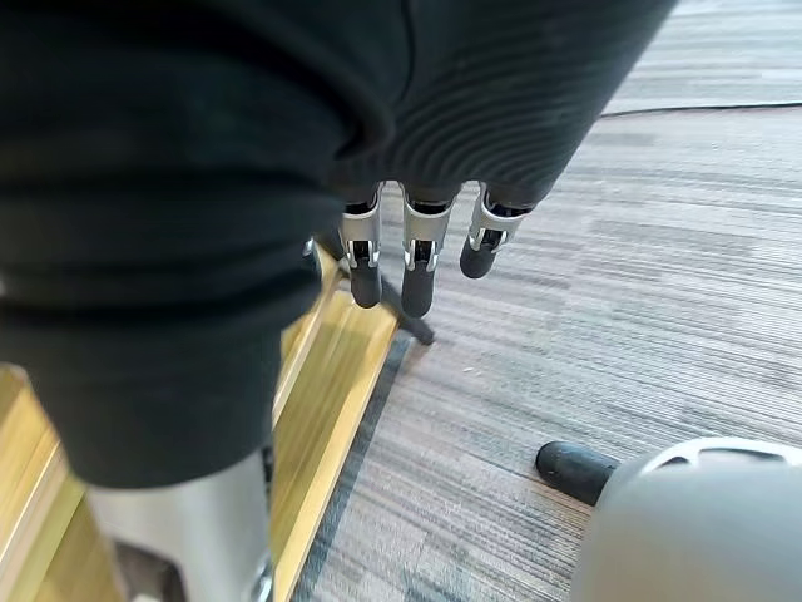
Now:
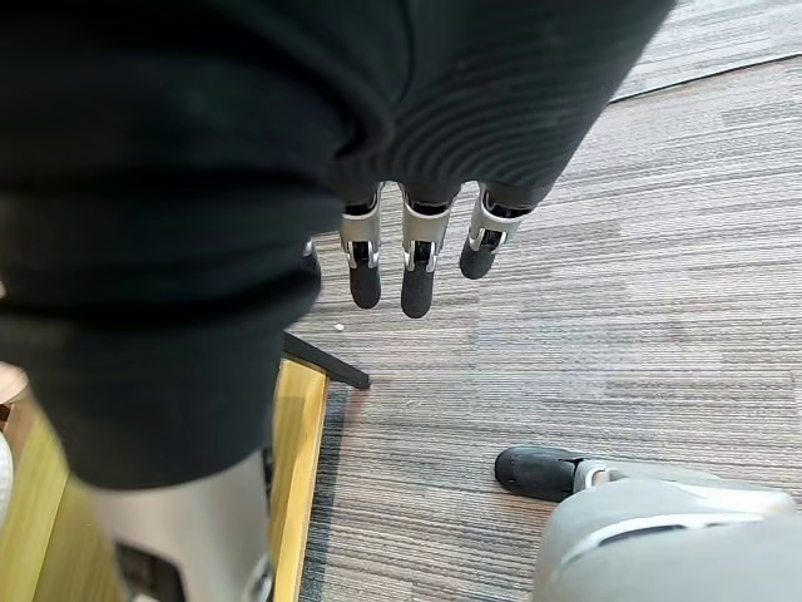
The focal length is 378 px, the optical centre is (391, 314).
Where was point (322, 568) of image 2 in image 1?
[348, 493]
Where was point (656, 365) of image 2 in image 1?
[744, 403]
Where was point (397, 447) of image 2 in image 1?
[444, 408]
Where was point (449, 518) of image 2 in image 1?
[477, 487]
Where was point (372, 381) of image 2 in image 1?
[436, 340]
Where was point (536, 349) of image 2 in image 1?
[618, 353]
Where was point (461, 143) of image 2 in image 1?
on the gripper
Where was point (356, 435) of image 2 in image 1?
[407, 386]
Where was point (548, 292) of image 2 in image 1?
[649, 297]
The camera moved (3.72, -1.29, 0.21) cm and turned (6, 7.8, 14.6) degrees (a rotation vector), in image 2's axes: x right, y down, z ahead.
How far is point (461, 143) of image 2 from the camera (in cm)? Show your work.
Same point in image 1: it moves with the camera, so can't triangulate
Depth by eye ≈ 6.3 cm
